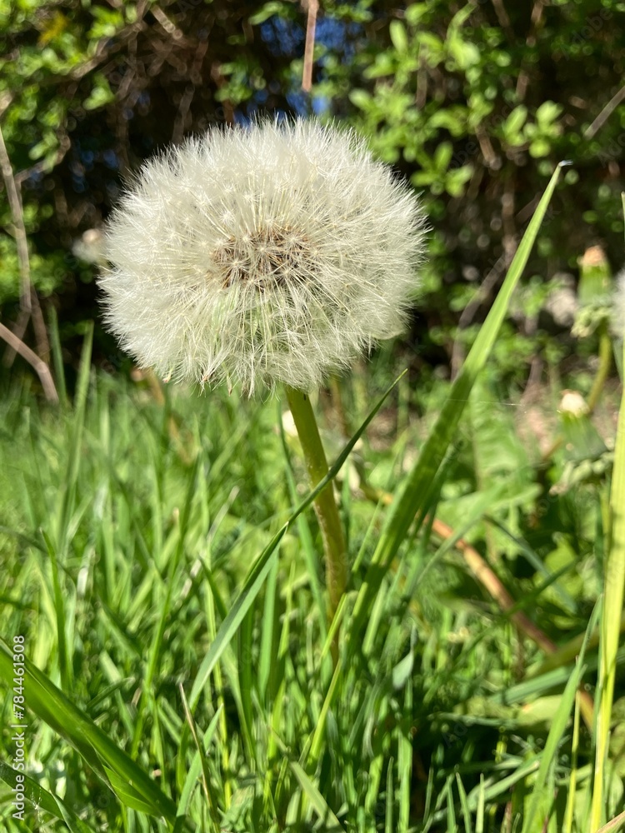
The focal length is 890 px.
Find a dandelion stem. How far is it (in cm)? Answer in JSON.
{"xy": [323, 496], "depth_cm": 13.9}
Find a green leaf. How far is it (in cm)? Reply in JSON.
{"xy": [443, 427], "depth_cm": 13.8}
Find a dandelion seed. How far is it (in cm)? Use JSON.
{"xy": [262, 256], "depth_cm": 13.4}
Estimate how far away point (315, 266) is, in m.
0.13
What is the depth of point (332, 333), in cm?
13.2
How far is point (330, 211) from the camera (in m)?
0.14
